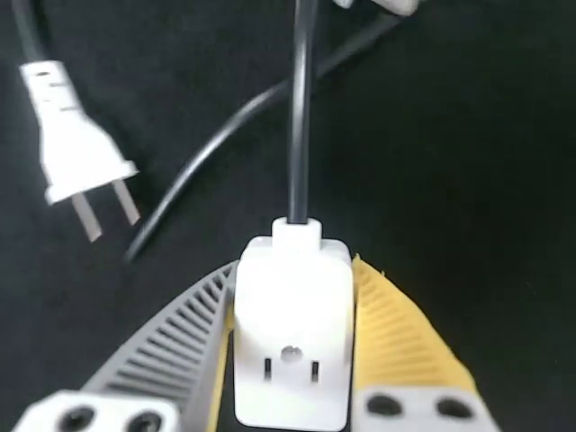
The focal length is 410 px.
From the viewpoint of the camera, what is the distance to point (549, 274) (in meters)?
0.16

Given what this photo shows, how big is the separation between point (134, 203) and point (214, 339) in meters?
0.07

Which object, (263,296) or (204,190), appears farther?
(204,190)

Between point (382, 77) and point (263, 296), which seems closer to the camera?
point (263, 296)

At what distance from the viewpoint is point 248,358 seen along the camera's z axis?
111mm

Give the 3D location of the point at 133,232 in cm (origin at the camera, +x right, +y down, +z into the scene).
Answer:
(-5.3, 0.5, 14.0)

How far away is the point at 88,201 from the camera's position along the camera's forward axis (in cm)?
13.5

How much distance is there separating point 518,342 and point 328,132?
12.2 cm

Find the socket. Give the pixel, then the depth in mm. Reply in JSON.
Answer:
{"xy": [292, 352], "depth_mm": 112}

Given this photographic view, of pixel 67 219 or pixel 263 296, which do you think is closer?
pixel 263 296

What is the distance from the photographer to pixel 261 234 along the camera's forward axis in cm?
14.5

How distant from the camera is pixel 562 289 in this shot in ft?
0.54

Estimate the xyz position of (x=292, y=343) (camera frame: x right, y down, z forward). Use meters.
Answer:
(0.002, 0.034, 0.111)

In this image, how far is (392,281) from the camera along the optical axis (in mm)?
157

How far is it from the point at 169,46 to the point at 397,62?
0.07 metres

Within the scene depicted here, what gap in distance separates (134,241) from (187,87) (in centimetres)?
5.5

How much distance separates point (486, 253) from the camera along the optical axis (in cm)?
15.6

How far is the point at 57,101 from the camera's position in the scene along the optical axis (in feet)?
0.40
